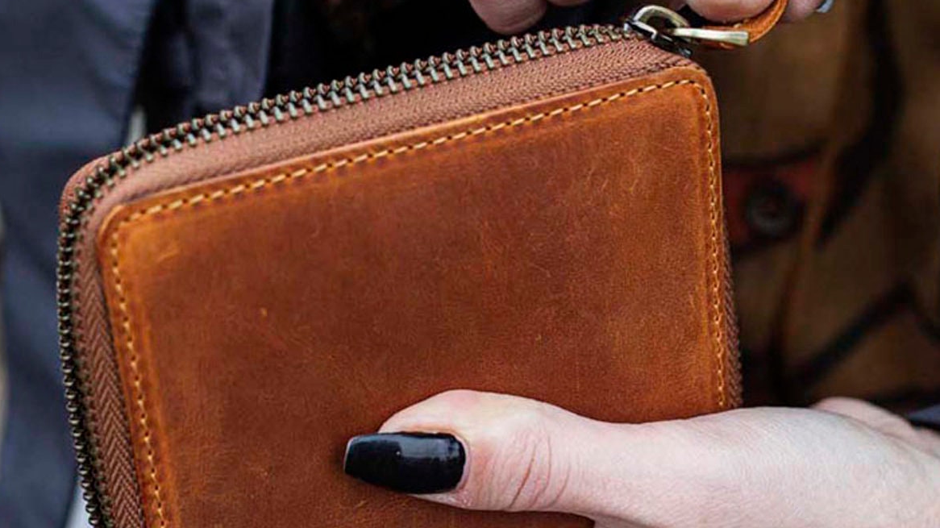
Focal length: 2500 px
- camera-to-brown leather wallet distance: 0.409 meters
